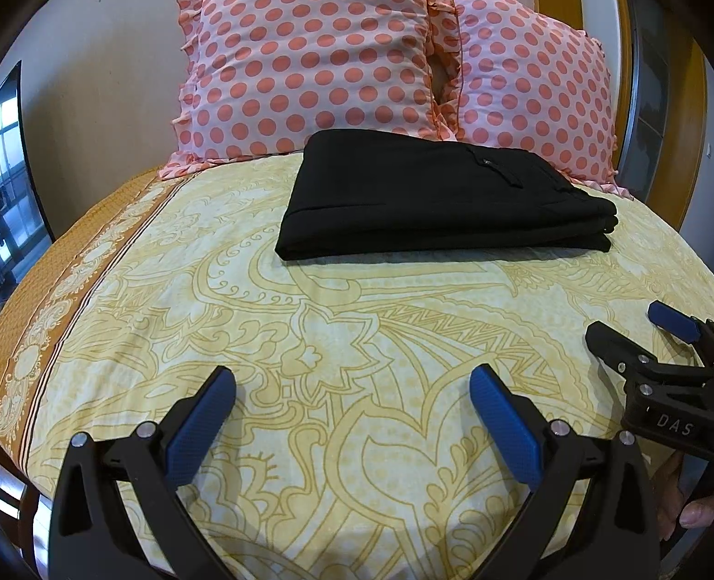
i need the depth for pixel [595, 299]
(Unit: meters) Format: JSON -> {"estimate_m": 0.153}
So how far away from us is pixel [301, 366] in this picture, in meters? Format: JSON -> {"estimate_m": 0.122}
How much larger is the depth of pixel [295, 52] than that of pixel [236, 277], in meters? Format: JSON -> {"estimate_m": 0.144}
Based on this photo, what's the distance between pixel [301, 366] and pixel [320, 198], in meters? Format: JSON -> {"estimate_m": 0.122}
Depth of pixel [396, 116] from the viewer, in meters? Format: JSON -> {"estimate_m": 0.377}
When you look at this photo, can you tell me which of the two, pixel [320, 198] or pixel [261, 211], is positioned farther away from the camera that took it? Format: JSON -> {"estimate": "pixel [261, 211]"}
